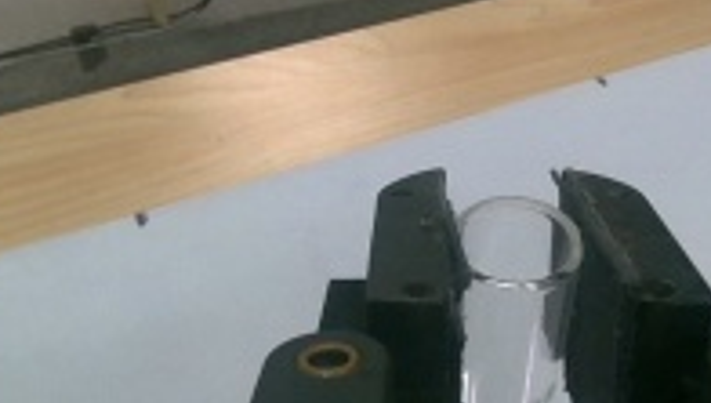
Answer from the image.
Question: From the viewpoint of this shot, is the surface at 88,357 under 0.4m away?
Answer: yes

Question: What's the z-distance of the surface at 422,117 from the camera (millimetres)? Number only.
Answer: 354

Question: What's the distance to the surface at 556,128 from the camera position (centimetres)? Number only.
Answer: 31.9

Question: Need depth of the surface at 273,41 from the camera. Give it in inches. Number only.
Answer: 59.1

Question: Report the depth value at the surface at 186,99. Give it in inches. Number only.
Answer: 14.4

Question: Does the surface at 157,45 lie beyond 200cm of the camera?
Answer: no

